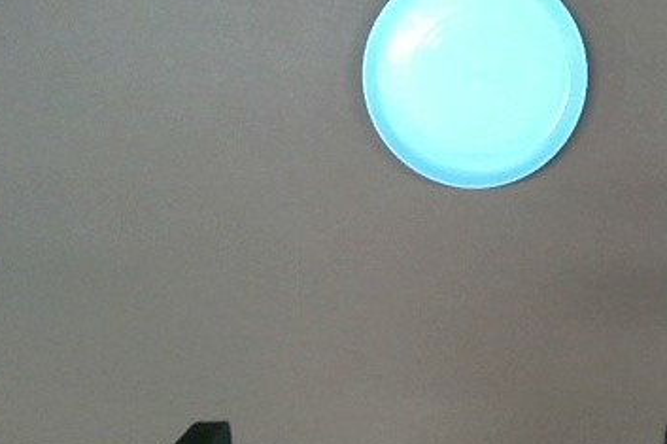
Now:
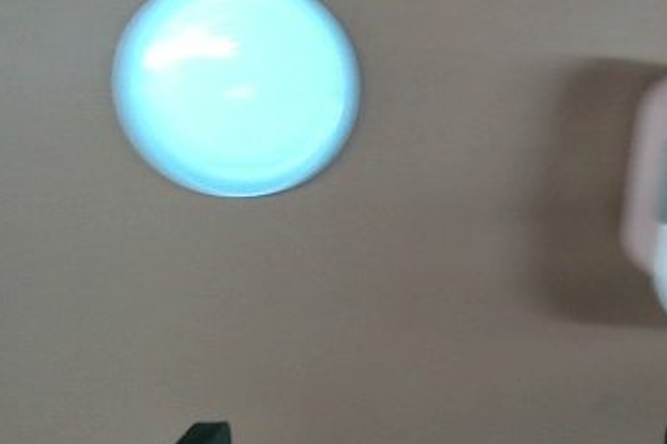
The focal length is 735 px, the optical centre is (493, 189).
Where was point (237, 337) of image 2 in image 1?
[467, 328]
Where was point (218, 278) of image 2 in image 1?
[450, 269]
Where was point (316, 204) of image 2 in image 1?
[548, 197]
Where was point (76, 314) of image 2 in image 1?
[321, 298]
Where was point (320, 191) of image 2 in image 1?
[552, 183]
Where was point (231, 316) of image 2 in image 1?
[462, 307]
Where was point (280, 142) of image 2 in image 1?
[513, 133]
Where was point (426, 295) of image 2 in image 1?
[659, 294]
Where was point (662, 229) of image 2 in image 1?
out of view
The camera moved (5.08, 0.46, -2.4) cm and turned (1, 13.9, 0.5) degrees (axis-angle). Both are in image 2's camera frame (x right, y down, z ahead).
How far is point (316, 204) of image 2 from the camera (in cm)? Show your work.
Match in image 1: (548, 197)
Lens distortion: small
Corrected for the turn = (548, 197) rotated by (-1, -13.9, -0.5) degrees = (369, 210)
Parallax in x = 369 - 316 = 53 px
Pixels from centre = 369 - 493 = -124 px
Depth = (focal length * move right - pixels from centre * move ahead) / parallax = (735 * 5.08 - (-124) * (-2.4)) / 53 = (3733.8 - 297.6) / 53 = 3436.2 / 53 = 64.8 cm
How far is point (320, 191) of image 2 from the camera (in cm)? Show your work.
Match in image 1: (552, 183)
Lens distortion: small
Corrected for the turn = (552, 183) rotated by (-1, -13.9, -0.5) degrees = (372, 196)
Parallax in x = 372 - 320 = 52 px
Pixels from centre = 372 - 493 = -121 px
Depth = (focal length * move right - pixels from centre * move ahead) / parallax = (735 * 5.08 - (-121) * (-2.4)) / 52 = (3733.8 - 290.4) / 52 = 3443.4 / 52 = 66.2 cm
